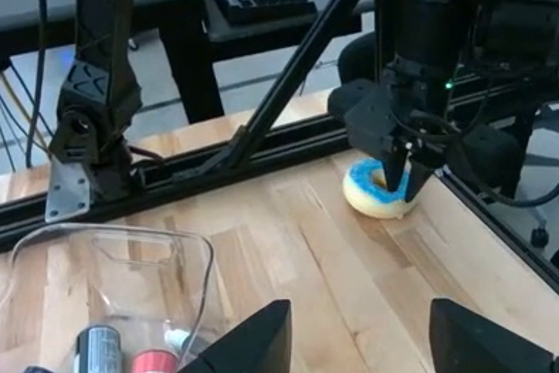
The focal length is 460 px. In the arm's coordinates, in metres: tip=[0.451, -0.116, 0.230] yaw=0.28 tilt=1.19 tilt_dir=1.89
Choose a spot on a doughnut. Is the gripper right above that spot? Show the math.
Doughnut: at (379, 203)
Going straight down, the gripper lands: below the picture
Error right in the picture ≈ 0.030 m
Error up in the picture ≈ 0.321 m
Picture right, in the arm's axes = (cos(yaw), sin(yaw)) = (cos(0.28), sin(0.28)) = (0.961, 0.276)
Picture up, in the arm's axes = (-sin(yaw), cos(yaw)) = (-0.276, 0.961)
Move = error right × picture right + error up × picture up = 0.030 × (0.961, 0.276) + 0.321 × (-0.276, 0.961) = (-0.060, 0.317) m
Goal = tip + move = (0.451, -0.116) + (-0.060, 0.317) = (0.391, 0.201) m
Length of the move = √((-0.060)² + 0.317²) = 0.323 m
Lined up (within 0.02 m)? 0.323 ≥ 0.02, so no
